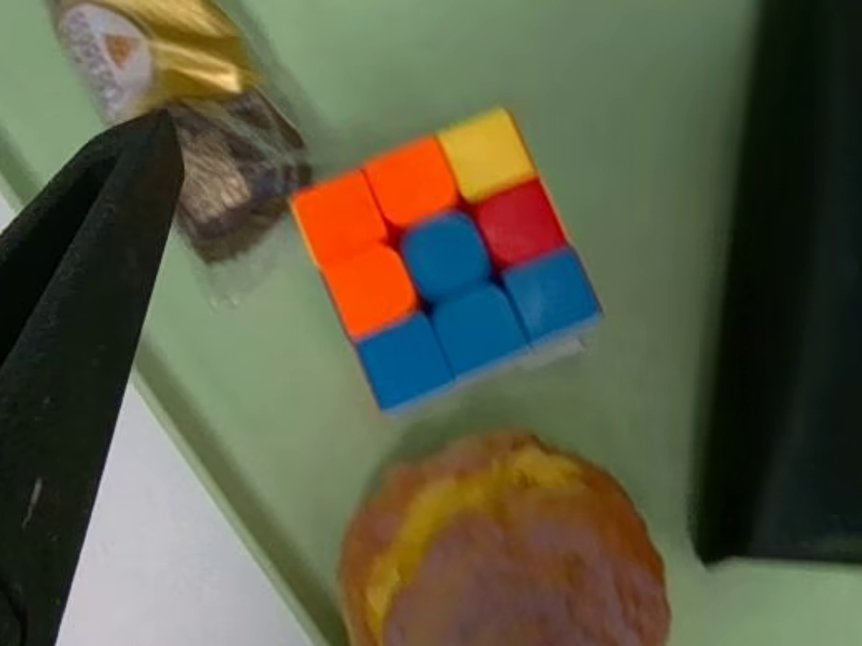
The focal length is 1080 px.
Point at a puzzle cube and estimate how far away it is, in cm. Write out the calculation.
Position in the image: (445, 259)
Opposite edges: (398, 148), (494, 370)
Size in the image = sqrt((494 - 398)^2 + (370 - 148)^2) = 242 px
Actual size: about 5.7 cm
Depth = focal length * actual size / size in the image = 1080 * 5.7 / 242 = 25.4 cm
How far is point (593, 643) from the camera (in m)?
0.229
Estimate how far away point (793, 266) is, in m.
0.268
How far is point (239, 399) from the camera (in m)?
0.295
